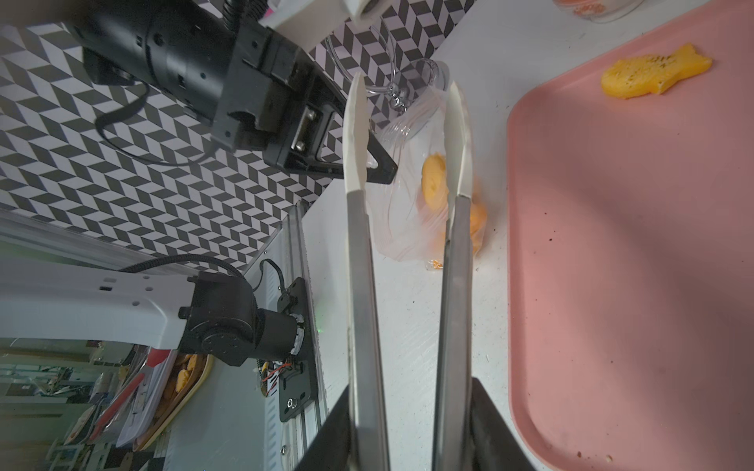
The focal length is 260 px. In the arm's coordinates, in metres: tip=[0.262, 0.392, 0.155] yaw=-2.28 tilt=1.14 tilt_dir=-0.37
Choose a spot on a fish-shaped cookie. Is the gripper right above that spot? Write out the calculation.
Fish-shaped cookie: at (653, 73)
Spot straight below the gripper: (510, 412)
Error right in the image ≈ 0.160 m
Error up in the image ≈ 0.207 m
Image right, in the arm's axes = (cos(yaw), sin(yaw)) = (cos(-2.28), sin(-2.28)) = (-0.651, -0.759)
Image up, in the arm's axes = (-sin(yaw), cos(yaw)) = (0.759, -0.651)
Move = error right × image right + error up × image up = 0.160 × (-0.651, -0.759) + 0.207 × (0.759, -0.651) = (0.053, -0.256) m
Goal = tip + move = (0.262, 0.392) + (0.053, -0.256) = (0.315, 0.136) m
Length of the move = √(0.053² + (-0.256)²) = 0.261 m
Lined up (within 0.02 m)? 0.261 ≥ 0.02, so no
